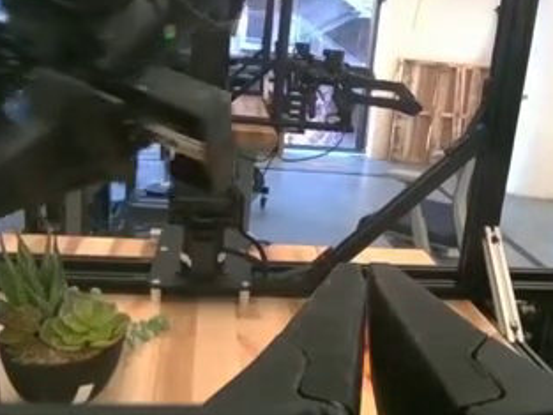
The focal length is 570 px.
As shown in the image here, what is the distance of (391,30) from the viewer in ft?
12.852

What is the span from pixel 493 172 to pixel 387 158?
11.422 feet

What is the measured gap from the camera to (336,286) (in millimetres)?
92

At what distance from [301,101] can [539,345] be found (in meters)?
1.503

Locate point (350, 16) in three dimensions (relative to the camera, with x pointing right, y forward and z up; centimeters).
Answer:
(51.9, 391.0, 132.8)

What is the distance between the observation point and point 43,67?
24.2 centimetres

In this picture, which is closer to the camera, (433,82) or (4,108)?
(4,108)

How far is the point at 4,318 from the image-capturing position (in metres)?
0.490

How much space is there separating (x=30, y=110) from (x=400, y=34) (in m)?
3.985

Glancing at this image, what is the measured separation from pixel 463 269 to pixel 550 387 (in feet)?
2.414

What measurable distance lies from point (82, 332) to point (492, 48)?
0.555 m

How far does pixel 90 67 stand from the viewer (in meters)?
0.251

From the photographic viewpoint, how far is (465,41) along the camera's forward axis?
3.882 metres

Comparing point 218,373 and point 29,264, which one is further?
point 218,373

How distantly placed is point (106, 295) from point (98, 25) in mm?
512

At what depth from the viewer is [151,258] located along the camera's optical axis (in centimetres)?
78.8

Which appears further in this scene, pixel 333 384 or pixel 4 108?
pixel 4 108

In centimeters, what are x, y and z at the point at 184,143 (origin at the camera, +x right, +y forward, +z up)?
(-3.7, 23.8, 2.6)

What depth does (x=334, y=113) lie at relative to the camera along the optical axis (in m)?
2.120

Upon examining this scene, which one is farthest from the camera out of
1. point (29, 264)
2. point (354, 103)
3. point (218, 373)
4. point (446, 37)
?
point (446, 37)

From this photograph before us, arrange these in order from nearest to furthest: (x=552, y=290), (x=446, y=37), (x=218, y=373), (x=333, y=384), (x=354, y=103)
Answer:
(x=333, y=384), (x=218, y=373), (x=552, y=290), (x=354, y=103), (x=446, y=37)

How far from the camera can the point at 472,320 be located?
2.332 ft

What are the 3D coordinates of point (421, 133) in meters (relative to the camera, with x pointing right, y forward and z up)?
(1.055, 4.078, 0.539)
